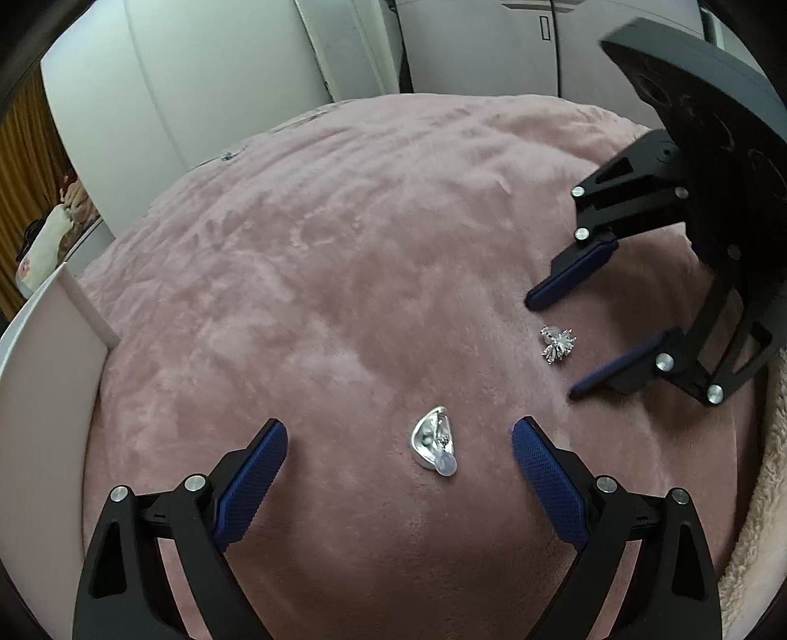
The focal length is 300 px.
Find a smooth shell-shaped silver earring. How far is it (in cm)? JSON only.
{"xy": [434, 446], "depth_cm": 11.3}
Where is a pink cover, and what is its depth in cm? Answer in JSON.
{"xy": [374, 237], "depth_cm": 19.8}
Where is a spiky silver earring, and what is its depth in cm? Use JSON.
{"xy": [557, 343], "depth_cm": 13.1}
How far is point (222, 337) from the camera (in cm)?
16.6
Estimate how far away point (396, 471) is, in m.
0.112
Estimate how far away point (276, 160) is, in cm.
35.7
